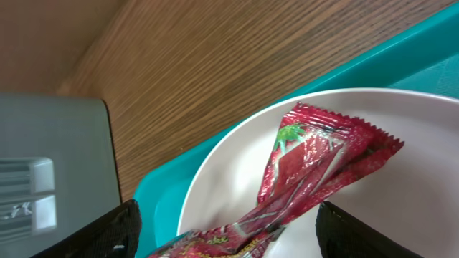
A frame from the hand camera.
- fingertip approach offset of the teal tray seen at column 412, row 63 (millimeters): 30
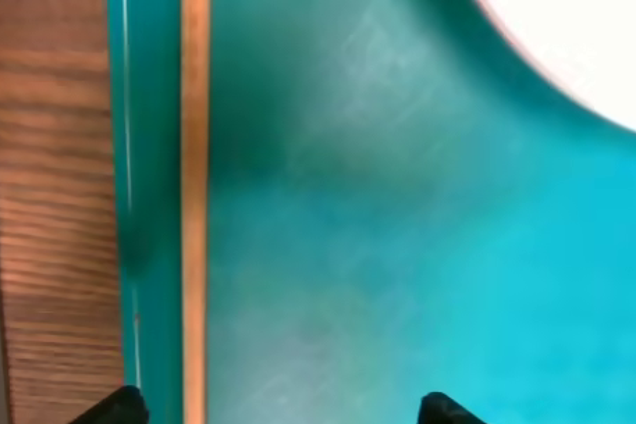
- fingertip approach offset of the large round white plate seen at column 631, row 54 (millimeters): 56
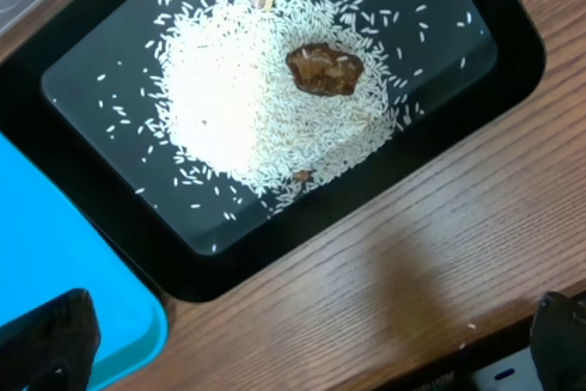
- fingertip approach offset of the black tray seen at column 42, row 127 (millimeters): 191
